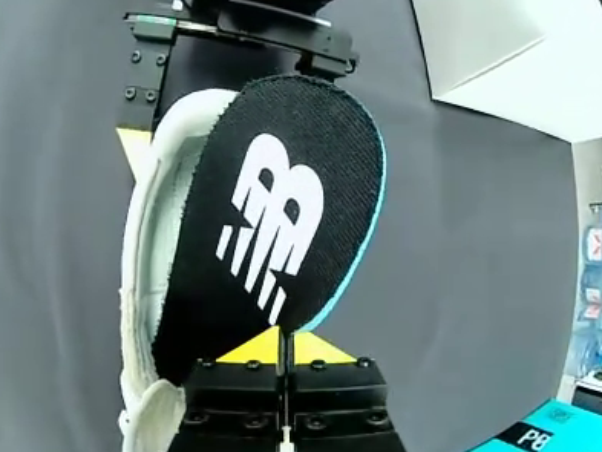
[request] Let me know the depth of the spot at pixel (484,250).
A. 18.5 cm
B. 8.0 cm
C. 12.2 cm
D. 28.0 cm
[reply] D. 28.0 cm
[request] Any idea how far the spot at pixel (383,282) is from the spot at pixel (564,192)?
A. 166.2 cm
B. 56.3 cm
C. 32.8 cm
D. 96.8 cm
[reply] C. 32.8 cm
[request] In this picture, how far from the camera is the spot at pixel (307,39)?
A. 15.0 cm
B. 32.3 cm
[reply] A. 15.0 cm
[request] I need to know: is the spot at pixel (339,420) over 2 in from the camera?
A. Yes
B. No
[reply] A. Yes
